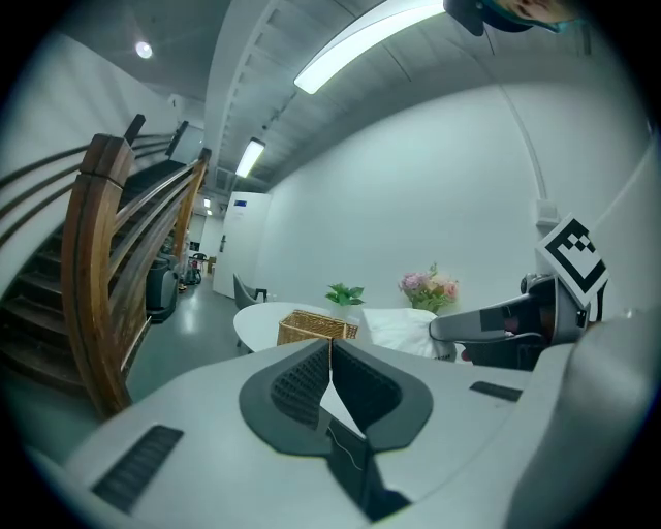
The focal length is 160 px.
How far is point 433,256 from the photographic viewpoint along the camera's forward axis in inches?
25.19

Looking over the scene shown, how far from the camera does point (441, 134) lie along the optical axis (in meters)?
0.64

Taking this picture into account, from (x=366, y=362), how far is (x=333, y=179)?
4.973 ft

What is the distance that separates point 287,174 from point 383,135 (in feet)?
5.93

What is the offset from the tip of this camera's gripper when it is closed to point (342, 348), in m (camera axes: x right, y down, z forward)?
(0.000, 0.000, -0.019)

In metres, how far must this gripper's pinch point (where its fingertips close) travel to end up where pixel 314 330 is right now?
0.43

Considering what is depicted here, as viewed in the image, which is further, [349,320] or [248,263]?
[248,263]

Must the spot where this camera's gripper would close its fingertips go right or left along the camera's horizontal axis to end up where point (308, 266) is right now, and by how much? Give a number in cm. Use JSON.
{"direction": "left", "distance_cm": 20.4}

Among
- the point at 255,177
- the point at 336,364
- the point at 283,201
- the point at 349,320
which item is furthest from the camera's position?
the point at 255,177

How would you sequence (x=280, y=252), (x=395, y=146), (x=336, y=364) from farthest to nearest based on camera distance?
(x=280, y=252) > (x=395, y=146) > (x=336, y=364)

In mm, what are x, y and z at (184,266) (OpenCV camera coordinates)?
(-2700, 34, 2277)

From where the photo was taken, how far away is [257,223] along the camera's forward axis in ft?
8.80

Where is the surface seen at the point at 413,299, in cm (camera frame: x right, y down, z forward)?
(33.1, 13.9, 57.0)

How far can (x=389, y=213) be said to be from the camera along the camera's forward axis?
85.1cm

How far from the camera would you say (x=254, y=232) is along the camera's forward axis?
2677 millimetres

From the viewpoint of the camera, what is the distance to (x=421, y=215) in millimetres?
706

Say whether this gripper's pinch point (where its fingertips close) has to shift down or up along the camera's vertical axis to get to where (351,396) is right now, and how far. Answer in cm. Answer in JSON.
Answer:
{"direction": "down", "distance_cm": 3.1}

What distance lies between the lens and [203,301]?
2307 millimetres

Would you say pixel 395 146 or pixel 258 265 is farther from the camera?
pixel 258 265

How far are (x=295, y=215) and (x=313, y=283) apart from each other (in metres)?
0.92

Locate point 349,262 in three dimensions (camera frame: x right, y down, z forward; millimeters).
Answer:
(128, -8, 1024)

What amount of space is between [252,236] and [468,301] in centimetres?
302.3

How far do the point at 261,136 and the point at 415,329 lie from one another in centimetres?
287.2

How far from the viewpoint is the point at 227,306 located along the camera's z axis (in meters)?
2.42

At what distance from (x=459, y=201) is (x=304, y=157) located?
208.7cm

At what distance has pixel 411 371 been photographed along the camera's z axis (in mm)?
63

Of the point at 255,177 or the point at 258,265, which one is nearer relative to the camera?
the point at 258,265
